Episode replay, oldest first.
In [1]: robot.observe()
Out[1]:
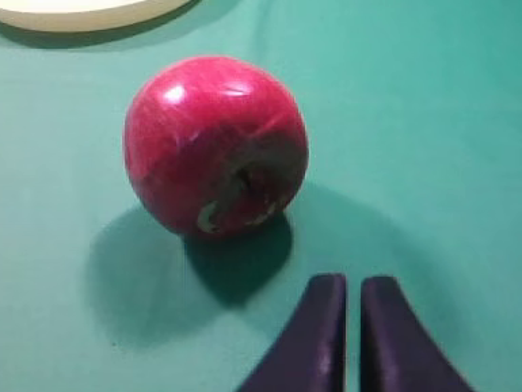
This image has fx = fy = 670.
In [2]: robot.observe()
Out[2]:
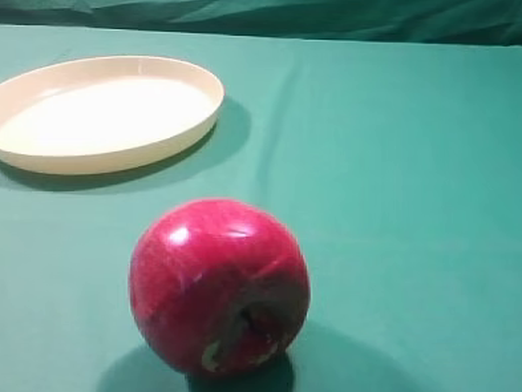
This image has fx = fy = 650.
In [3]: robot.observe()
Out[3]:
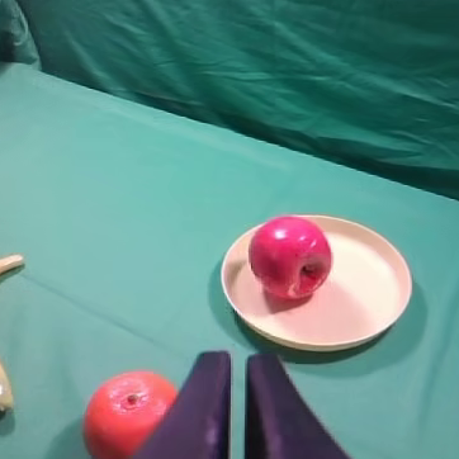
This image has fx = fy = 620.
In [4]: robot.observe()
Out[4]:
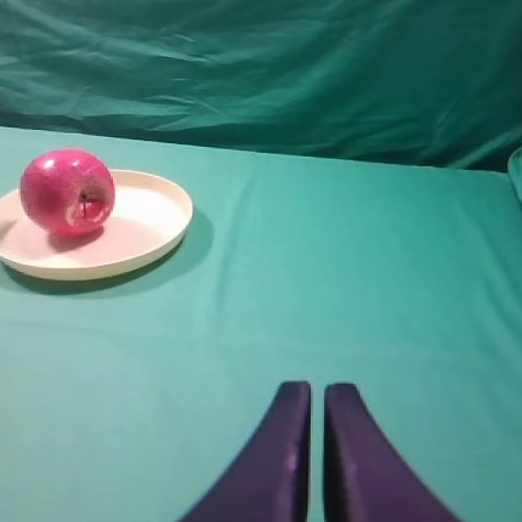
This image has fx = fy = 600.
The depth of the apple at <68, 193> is 52.1 centimetres.
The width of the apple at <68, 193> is 8.1 centimetres.
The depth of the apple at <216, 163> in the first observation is 26.5 centimetres.
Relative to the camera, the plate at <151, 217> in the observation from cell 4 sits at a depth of 60.4 centimetres.
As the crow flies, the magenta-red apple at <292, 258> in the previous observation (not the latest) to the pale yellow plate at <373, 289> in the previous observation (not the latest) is 10.9 centimetres.
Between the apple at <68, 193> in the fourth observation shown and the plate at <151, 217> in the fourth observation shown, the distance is 9.8 centimetres.
